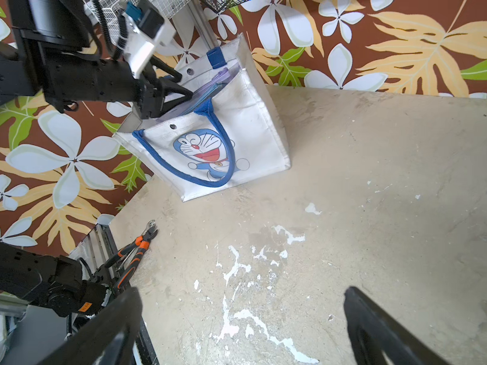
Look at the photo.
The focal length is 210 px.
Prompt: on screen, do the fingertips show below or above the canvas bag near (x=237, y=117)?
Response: The fingertips appear below the canvas bag near (x=237, y=117) in the picture.

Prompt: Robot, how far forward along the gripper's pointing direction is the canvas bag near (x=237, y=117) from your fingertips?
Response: Estimated 330 millimeters.

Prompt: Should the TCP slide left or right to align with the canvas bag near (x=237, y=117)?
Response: Should be left.

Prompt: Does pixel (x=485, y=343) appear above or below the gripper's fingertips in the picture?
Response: In the picture, pixel (x=485, y=343) is below the gripper's fingertips.

